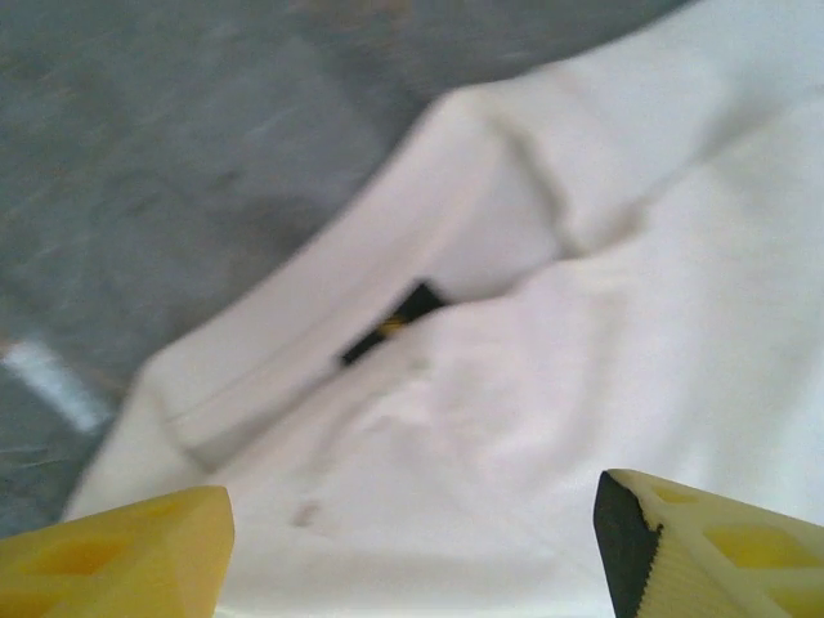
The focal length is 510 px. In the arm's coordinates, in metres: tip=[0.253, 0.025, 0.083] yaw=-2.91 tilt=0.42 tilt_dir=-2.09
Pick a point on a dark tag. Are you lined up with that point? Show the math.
Dark tag: at (393, 322)
Going straight down, the gripper lands at: (345, 384)
Error right in the picture ≈ 0.017 m
Error up in the picture ≈ 0.020 m
Picture right, in the arm's axes = (cos(yaw), sin(yaw)) = (cos(-2.91), sin(-2.91)) = (-0.973, -0.230)
Picture up, in the arm's axes = (-sin(yaw), cos(yaw)) = (0.230, -0.973)
Move = error right × picture right + error up × picture up = 0.017 × (-0.973, -0.230) + 0.020 × (0.230, -0.973) = (-0.012, -0.023) m
Target = tip + move = (0.253, 0.025) + (-0.012, -0.023) = (0.241, 0.002) m
Distance to move = √((-0.012)² + (-0.023)²) = 0.026 m
Lined up (within 0.02 m)? 0.026 ≥ 0.02, so no
